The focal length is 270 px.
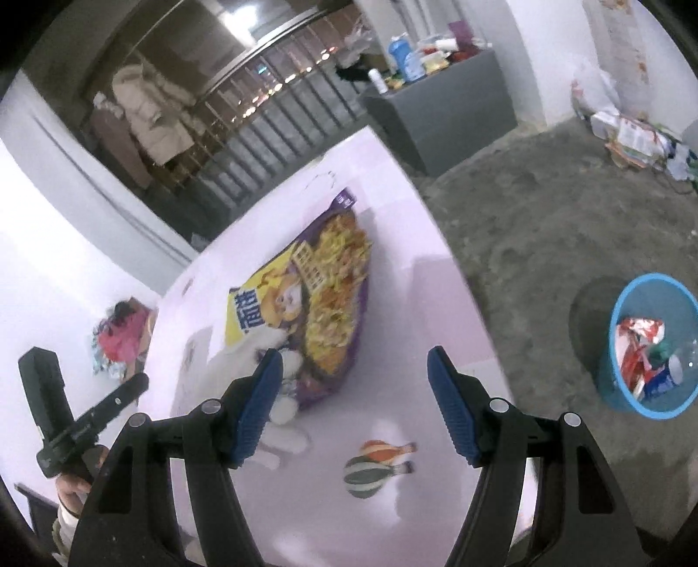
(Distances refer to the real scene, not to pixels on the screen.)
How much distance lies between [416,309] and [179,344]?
0.44m

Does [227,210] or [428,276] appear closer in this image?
[428,276]

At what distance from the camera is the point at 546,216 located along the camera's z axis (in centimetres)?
66.4

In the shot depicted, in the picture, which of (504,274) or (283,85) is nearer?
(504,274)

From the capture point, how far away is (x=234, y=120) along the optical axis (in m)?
1.79

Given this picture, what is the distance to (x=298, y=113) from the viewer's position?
6.252 ft

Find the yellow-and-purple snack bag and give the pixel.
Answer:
(314, 305)

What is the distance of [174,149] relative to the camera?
1331mm

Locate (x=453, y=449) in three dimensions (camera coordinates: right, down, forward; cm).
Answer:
(6.3, 10.5, 14.2)

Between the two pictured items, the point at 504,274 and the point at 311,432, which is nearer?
the point at 311,432

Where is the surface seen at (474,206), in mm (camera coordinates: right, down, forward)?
(414, -291, 840)

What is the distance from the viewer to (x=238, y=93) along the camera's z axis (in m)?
1.63

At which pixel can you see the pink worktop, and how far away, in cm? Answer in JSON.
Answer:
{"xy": [414, 314], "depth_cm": 21.4}

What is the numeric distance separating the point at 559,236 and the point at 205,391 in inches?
35.78

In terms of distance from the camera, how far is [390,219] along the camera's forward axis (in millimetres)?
289

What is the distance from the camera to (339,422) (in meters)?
0.19

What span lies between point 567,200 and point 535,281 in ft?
1.17

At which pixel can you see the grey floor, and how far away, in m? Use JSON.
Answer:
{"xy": [523, 227], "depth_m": 0.697}

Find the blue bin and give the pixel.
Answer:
[611,383]

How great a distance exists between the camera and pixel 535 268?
0.61 m

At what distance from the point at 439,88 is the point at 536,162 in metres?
0.47

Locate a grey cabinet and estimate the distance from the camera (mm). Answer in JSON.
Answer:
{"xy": [458, 126], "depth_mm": 895}
